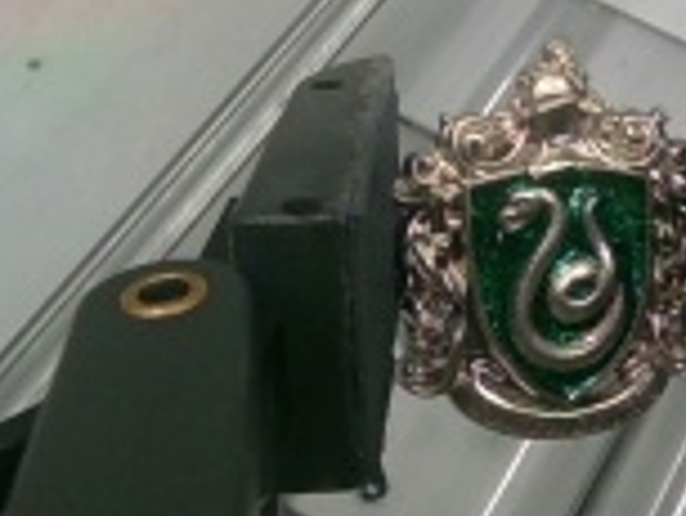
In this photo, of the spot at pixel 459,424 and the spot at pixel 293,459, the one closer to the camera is the spot at pixel 293,459.
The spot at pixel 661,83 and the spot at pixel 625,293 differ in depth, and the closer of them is the spot at pixel 625,293.
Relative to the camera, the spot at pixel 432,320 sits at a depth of 97 mm.
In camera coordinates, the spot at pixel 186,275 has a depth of 77 mm.
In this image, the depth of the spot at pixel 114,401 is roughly 64 mm.
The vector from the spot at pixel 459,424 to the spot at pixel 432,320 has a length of 65 mm.
